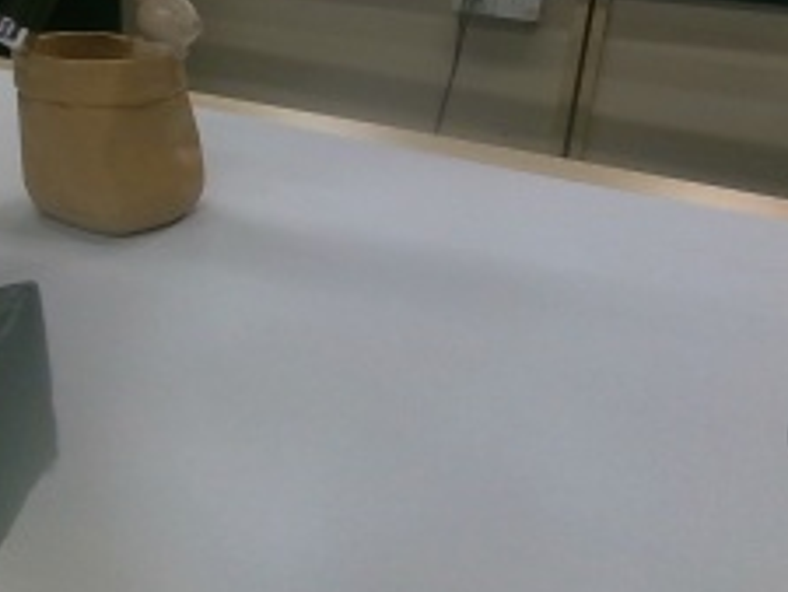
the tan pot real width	7.5 cm
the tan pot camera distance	32.7 cm
